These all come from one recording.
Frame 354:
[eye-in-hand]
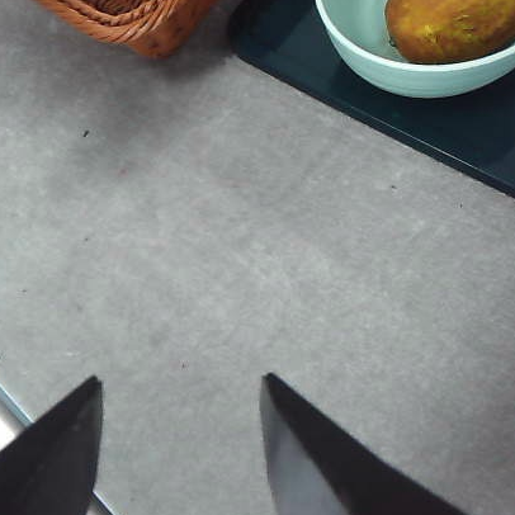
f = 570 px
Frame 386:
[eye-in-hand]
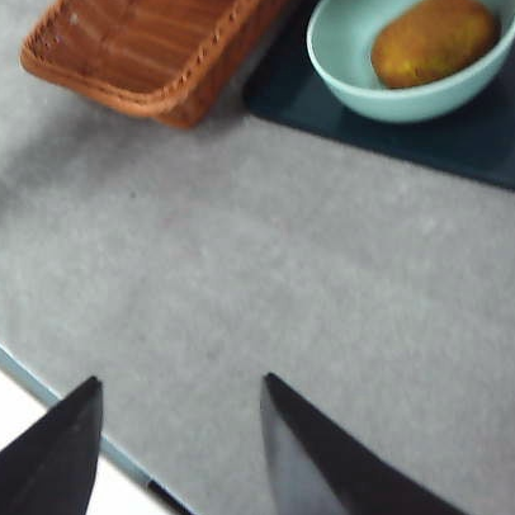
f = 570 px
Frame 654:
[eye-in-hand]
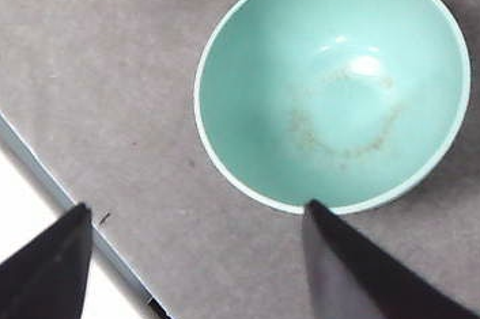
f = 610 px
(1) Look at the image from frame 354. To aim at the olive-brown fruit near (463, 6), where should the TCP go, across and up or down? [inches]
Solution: Right 5.4 in, then up 3.3 in
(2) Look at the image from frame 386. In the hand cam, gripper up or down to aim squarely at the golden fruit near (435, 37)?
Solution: Up
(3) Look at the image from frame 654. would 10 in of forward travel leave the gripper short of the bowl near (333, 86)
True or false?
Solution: False
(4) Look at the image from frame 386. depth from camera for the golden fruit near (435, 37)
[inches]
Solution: 13.3 in
